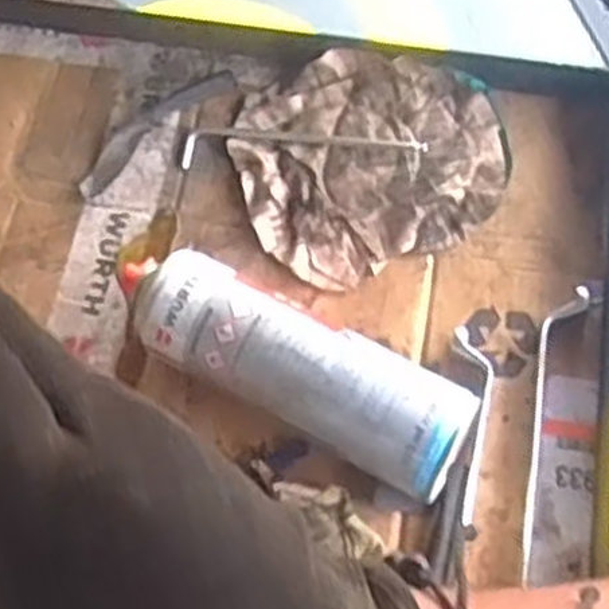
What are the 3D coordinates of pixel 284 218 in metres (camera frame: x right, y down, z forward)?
(-0.013, -0.056, 0.660)

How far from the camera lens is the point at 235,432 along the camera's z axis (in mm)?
620

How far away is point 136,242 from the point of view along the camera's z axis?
2.194 feet

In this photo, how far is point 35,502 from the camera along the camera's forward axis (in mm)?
152

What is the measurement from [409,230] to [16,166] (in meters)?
0.268

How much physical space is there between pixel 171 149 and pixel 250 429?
0.201 m

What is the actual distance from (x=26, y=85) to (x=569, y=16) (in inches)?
44.43

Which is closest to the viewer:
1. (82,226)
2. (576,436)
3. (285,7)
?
(576,436)

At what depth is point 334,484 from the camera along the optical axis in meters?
0.598

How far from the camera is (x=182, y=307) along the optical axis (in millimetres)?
582

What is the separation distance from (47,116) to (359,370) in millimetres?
299

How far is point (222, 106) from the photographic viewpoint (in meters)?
0.696

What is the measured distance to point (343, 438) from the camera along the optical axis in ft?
1.877

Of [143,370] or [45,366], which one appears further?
[143,370]

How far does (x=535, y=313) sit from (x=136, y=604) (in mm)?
506

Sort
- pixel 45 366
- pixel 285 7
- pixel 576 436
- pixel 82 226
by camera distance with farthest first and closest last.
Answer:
pixel 285 7
pixel 82 226
pixel 576 436
pixel 45 366

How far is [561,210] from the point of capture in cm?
66.7

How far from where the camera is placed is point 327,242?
0.654 m

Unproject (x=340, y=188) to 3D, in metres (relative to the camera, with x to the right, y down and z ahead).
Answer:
(0.024, -0.075, 0.663)

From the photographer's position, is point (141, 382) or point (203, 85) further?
point (203, 85)

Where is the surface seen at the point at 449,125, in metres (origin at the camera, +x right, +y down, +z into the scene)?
(0.096, -0.118, 0.673)

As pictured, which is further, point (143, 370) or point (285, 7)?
point (285, 7)

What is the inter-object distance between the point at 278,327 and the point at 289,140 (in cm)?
15.7
